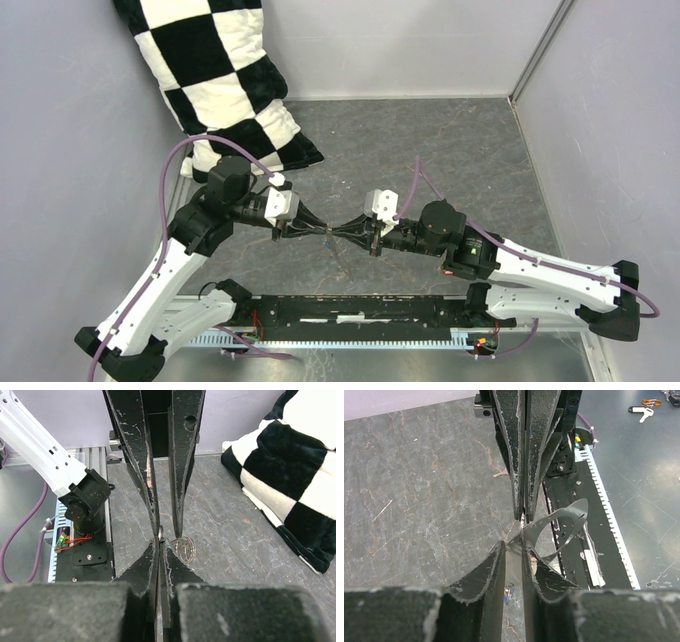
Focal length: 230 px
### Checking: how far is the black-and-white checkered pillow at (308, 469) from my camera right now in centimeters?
Roughly 48.7cm.

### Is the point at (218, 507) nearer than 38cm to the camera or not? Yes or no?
No.

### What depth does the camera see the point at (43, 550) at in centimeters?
Roughly 47.9cm.

